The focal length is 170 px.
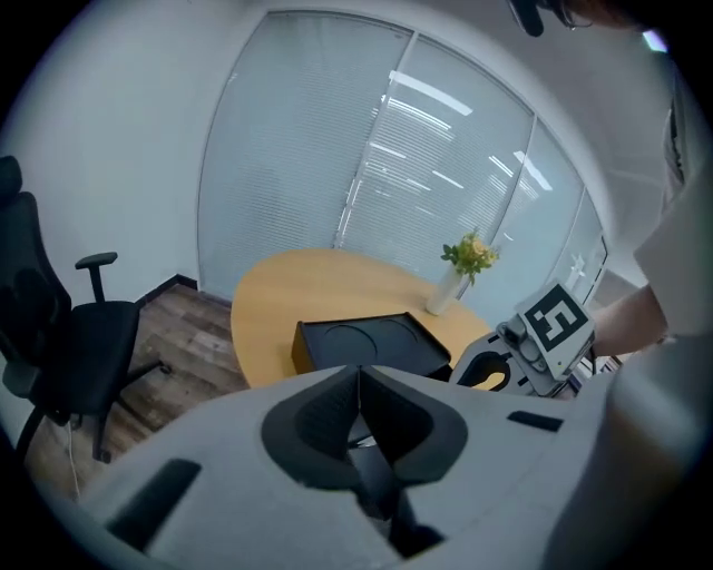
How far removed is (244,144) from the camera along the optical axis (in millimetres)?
762

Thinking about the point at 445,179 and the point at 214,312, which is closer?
the point at 445,179

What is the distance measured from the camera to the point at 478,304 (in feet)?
4.483

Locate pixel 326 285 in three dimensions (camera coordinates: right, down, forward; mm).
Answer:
(-93, 3, 520)

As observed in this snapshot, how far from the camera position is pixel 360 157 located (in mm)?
854

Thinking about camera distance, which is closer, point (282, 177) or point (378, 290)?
point (378, 290)

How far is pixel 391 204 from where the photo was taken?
98.6cm

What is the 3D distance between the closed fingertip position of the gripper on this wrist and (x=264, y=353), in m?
0.220

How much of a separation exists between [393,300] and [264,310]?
0.418m

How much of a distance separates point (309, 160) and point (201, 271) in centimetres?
127.6

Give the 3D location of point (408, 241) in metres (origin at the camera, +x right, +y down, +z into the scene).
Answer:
(0.352, -0.297, 1.097)

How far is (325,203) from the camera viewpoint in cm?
97.7

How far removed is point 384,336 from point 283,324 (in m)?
0.201

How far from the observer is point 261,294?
0.371 metres

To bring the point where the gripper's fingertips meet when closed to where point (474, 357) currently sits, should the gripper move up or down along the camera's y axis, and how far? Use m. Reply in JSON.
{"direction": "down", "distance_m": 0.046}

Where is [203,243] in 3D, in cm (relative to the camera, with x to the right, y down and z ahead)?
(-122.2, -33.0, 104.5)

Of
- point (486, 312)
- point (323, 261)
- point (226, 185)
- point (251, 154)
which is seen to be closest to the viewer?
point (323, 261)

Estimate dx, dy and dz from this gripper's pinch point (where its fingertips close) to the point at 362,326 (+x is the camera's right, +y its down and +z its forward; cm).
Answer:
(0.2, 2.1, 17.8)

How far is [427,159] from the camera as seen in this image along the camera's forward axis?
2.797ft

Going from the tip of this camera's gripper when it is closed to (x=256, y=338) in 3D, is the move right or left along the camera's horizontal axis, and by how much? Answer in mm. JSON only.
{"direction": "left", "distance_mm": 186}

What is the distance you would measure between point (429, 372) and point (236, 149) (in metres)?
1.454

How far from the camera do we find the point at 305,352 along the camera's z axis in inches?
7.96

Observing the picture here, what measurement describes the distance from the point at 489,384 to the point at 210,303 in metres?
1.874

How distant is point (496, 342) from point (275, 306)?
1.336 ft

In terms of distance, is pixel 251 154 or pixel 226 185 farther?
pixel 226 185

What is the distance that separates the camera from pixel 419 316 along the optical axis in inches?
21.21

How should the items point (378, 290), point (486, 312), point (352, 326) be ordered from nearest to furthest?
point (352, 326)
point (378, 290)
point (486, 312)
